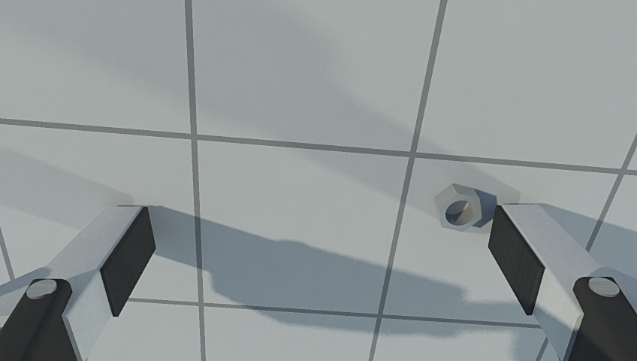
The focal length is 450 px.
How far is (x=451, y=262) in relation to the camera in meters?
0.119

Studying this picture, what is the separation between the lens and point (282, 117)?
0.100 metres

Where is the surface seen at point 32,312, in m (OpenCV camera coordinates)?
(-0.046, 0.021, 0.073)

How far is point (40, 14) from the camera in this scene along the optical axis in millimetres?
90

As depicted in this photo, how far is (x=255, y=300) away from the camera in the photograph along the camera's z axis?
12.5cm

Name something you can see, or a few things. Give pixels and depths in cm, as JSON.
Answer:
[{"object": "nut", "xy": [463, 216], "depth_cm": 11.0}]

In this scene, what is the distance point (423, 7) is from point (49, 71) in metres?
0.079

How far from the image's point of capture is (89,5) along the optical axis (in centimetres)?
8.9

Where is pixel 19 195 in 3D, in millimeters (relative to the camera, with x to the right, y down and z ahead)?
(-73, 4, 109)

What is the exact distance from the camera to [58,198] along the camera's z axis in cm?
11.0

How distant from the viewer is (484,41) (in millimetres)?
93

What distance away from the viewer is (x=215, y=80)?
9.6 cm

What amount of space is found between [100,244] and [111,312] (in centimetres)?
1.4
